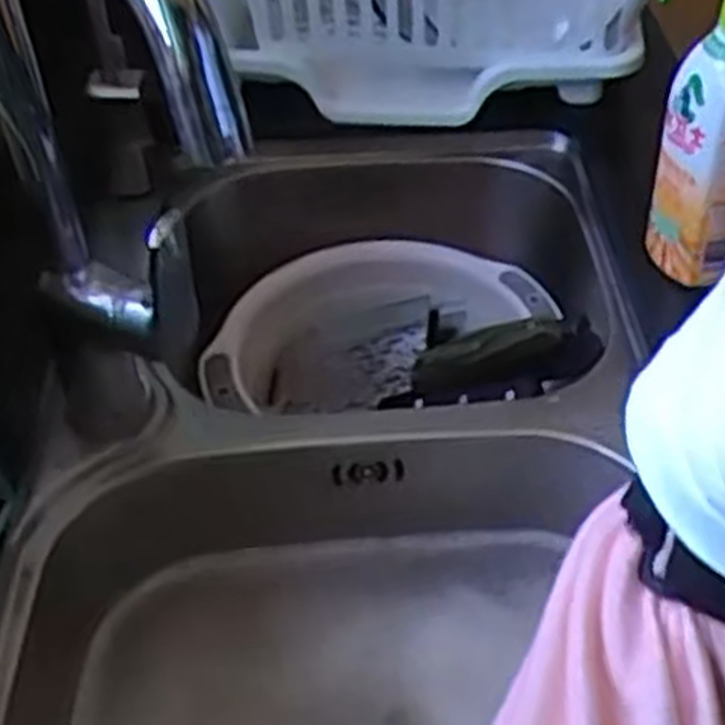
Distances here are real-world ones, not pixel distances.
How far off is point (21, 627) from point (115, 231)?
0.325 m

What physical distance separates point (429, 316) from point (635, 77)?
0.258 meters

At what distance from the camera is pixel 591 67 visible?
2.718ft

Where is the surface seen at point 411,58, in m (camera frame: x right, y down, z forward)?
(0.038, -0.237, 0.827)

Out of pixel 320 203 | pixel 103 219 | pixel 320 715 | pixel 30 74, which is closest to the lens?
pixel 30 74

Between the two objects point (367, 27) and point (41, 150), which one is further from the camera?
point (367, 27)

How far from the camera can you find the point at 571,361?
0.695 metres

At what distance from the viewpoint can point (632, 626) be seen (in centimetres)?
25.8

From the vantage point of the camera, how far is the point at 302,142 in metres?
0.842

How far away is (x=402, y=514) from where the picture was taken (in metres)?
0.685

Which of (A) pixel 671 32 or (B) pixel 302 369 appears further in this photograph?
(B) pixel 302 369

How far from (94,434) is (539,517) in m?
0.279

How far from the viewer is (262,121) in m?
0.840

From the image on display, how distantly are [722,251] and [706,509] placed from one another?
47.0 cm

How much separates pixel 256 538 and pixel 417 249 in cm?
29.6

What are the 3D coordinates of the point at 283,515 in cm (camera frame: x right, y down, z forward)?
(-5.0, 9.7, 68.3)

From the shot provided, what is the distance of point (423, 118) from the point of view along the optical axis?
844 millimetres

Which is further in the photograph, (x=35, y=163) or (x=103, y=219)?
(x=103, y=219)

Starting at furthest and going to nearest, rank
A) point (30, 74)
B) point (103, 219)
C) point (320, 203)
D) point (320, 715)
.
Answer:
point (320, 203) > point (103, 219) > point (320, 715) > point (30, 74)

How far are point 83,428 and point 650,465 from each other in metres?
0.467

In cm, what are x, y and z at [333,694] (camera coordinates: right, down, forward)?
(-1.6, 19.1, 62.0)

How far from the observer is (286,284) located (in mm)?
876

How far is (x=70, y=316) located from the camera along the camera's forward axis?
1.963 feet
